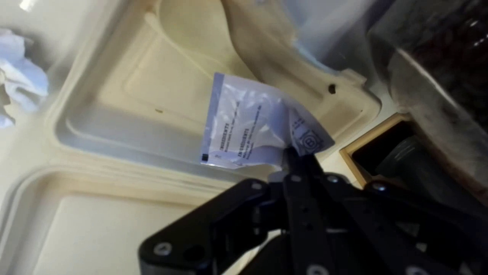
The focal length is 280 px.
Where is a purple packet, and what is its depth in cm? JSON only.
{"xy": [248, 118], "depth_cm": 15.1}
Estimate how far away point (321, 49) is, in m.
0.216
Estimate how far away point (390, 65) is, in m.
0.184
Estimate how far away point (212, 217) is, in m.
0.099
